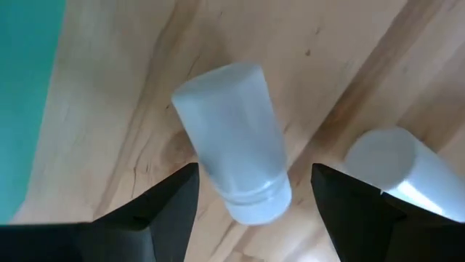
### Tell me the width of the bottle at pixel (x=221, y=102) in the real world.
about 0.036 m

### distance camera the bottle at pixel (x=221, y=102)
about 0.084 m

